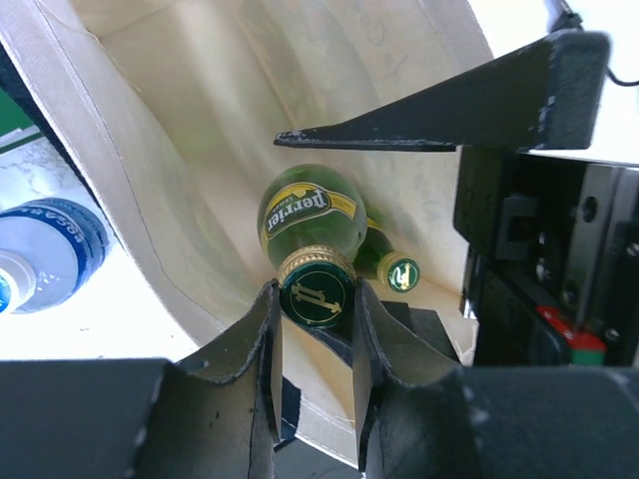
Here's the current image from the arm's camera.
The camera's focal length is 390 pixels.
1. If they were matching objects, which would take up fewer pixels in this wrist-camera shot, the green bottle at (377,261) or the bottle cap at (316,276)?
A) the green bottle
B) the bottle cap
A)
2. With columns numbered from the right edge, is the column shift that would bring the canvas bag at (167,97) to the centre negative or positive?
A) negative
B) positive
A)
